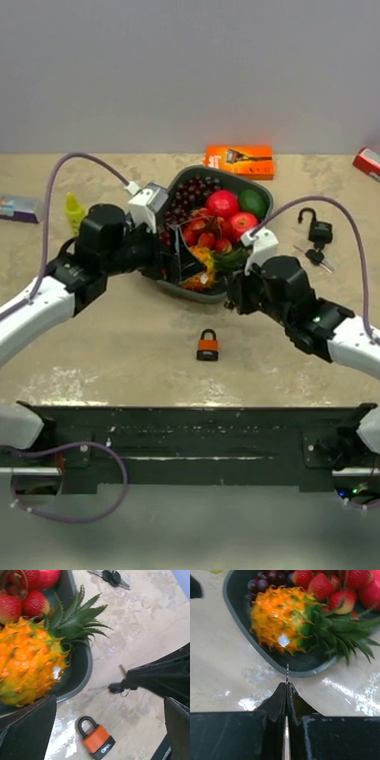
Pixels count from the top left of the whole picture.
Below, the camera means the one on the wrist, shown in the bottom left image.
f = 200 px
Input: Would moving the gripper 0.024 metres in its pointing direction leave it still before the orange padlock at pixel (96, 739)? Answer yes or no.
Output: Yes.
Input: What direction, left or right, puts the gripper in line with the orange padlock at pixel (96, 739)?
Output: Left.
